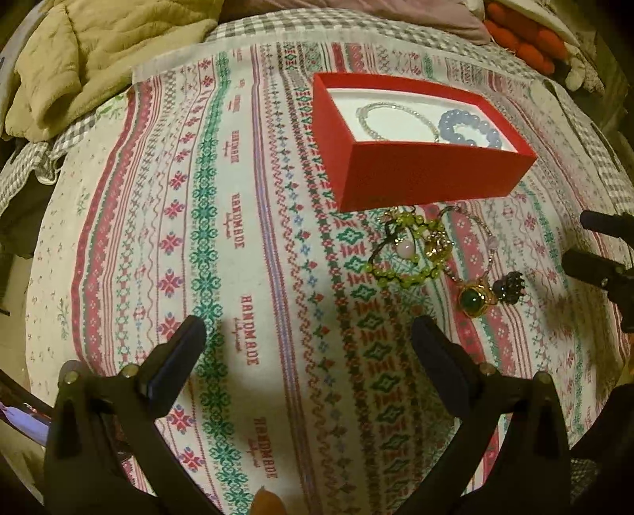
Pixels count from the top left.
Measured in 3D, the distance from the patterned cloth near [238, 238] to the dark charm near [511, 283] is 190mm.
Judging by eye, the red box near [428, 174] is 133mm from the camera.
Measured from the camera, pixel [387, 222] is 153mm away.
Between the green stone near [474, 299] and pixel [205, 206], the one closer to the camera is the green stone near [474, 299].
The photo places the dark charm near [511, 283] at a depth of 125mm.
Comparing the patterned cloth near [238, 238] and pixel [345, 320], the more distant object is the patterned cloth near [238, 238].
